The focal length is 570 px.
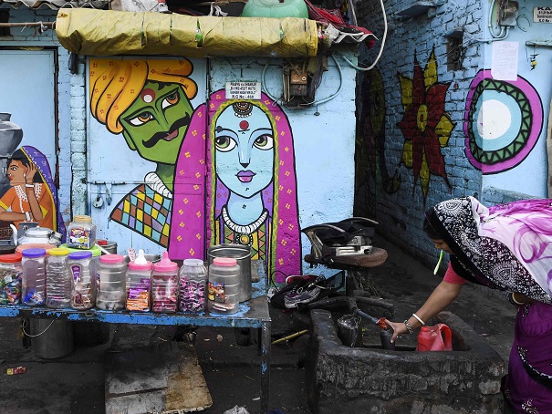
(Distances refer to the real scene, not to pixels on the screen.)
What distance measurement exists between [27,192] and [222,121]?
8.71 ft

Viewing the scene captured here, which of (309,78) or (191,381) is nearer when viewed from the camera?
(191,381)

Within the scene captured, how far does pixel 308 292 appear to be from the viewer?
19.5 ft

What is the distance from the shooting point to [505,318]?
6.20 meters

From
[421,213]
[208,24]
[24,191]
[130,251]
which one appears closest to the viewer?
[130,251]

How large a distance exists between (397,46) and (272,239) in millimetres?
4397

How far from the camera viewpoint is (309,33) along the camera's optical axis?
18.4ft

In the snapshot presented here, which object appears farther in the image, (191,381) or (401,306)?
(401,306)

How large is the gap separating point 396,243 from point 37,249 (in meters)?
6.71

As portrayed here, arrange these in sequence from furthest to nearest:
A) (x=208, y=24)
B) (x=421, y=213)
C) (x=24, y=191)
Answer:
(x=421, y=213) > (x=24, y=191) > (x=208, y=24)

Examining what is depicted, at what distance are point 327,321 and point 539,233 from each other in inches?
61.6

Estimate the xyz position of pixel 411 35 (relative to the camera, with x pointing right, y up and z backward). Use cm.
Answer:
(198, 255, -854)

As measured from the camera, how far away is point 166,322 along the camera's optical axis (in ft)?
11.2

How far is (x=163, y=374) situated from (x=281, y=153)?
298cm

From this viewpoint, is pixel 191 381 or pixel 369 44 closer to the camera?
pixel 191 381

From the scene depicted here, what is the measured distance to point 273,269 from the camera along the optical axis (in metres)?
6.46

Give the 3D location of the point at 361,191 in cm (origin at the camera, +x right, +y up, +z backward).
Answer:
(160, 31, -1098)

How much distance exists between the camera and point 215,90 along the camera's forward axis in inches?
242

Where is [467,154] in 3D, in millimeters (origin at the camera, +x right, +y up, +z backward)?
(2290, 640, -7108)

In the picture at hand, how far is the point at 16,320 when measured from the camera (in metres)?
5.50

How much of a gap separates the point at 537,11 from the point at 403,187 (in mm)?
3091

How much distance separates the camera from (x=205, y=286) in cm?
345

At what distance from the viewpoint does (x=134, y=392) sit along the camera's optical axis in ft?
12.6
